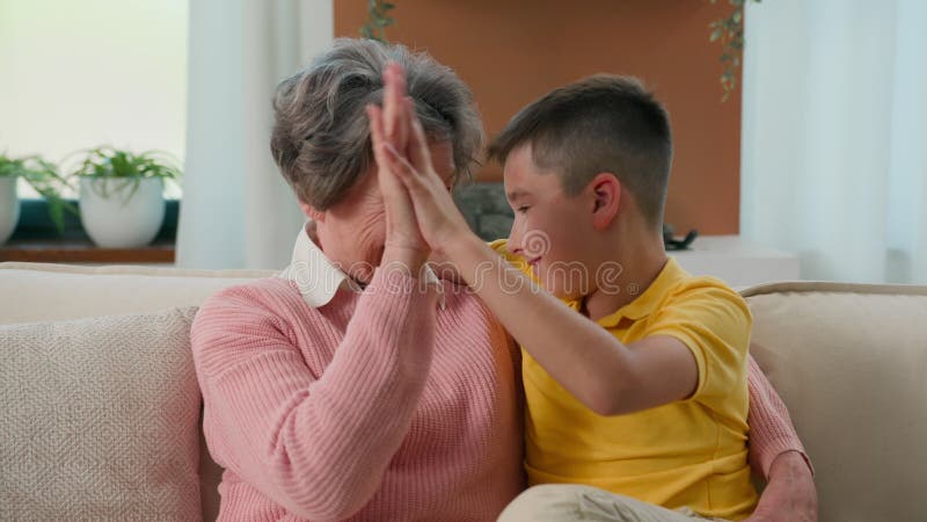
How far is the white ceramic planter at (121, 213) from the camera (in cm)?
332.8
